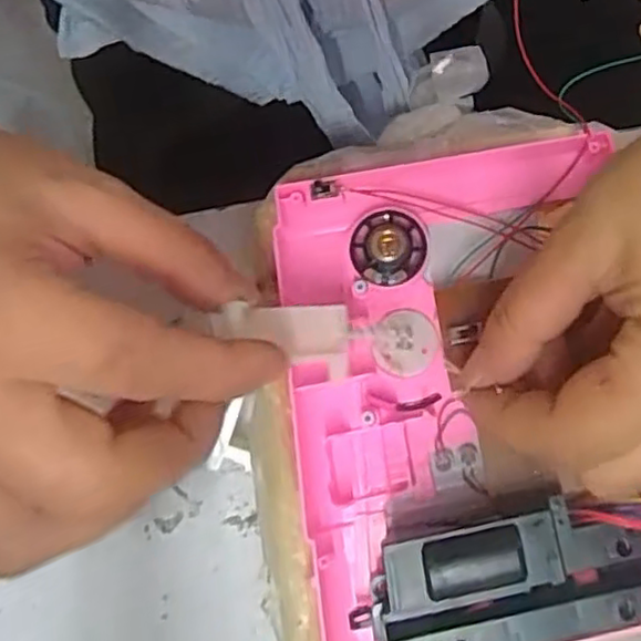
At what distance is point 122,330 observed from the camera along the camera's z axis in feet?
0.65

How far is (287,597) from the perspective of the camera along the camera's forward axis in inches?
10.22

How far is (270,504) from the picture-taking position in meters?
0.26

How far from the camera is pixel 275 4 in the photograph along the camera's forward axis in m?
0.26

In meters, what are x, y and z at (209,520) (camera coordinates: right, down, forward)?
(-0.037, 0.068, 0.302)

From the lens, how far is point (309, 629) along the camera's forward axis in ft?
0.83

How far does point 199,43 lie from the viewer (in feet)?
1.15

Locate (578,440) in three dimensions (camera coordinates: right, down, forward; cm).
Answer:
(6.7, 2.9, 18.5)

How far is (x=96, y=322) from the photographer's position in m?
0.20

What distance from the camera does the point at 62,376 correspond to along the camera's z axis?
19.5 cm

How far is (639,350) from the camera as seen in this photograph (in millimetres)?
174

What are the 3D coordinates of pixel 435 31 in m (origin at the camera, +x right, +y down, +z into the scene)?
(0.060, -0.153, 0.349)
